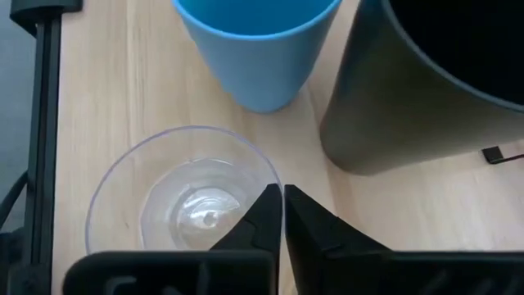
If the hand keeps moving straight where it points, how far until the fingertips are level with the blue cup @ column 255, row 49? 19mm
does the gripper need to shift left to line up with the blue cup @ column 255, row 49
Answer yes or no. Yes
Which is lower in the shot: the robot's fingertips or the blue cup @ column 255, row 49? The robot's fingertips
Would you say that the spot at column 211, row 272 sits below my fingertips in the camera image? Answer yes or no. Yes
